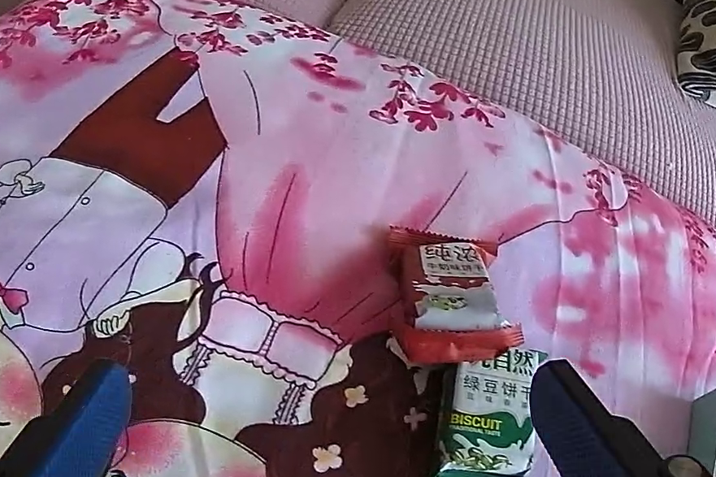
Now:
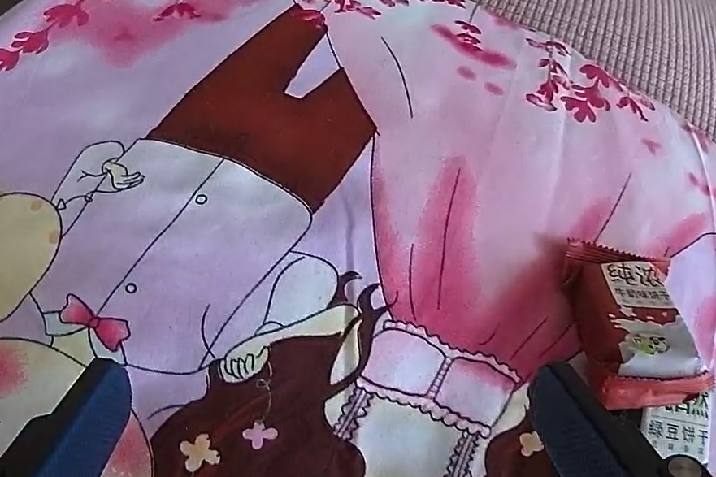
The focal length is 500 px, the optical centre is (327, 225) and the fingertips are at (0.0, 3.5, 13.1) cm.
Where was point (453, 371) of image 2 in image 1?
[280, 333]
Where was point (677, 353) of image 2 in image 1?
[474, 309]
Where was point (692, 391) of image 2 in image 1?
[499, 345]
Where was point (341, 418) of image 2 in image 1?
[186, 368]
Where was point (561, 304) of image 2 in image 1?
[388, 282]
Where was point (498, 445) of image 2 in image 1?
[324, 396]
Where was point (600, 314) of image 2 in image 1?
[409, 284]
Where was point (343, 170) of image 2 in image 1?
[197, 176]
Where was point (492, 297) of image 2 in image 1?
[317, 275]
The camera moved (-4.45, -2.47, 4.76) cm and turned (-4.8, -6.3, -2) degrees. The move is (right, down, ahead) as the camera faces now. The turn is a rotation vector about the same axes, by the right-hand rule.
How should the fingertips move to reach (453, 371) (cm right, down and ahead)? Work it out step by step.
In image 1: (280, 333)
Lens distortion: small
With the camera's turn undone = (280, 333) rotated by (4.8, 6.3, 2) degrees = (332, 289)
Disparity in x = 332 - 453 = -121 px
Pixels from centre = 332 - 327 = 5 px
Depth = (focal length * move right - pixels from centre * move ahead) / disparity = (500 * (-4.45) - 5 * 4.76) / (-121) = (-2225 - 23.8) / (-121) = -2248.8 / (-121) = 18.6 cm
Right of the camera: about 4.9 cm
Down from the camera: about 5.7 cm
Offset = (right, down, depth) - fingertips = (4.9, 5.7, 18.6) - (0.0, 3.5, 13.1) = (4.9, 2.2, 5.5) cm
If I closed now, would that point be between the fingertips? no
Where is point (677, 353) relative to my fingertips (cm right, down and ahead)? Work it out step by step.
In image 1: (474, 309)
Lens distortion: too large to triangulate
Depth by eye: about 14.0 cm
Right of the camera: about 12.3 cm
Down from the camera: about 4.5 cm
Offset = (right, down, depth) - fingertips = (12.3, 4.5, 14.0) - (0.0, 3.5, 13.1) = (12.3, 1.0, 0.9) cm
If I closed now, would that point be between the fingertips? no
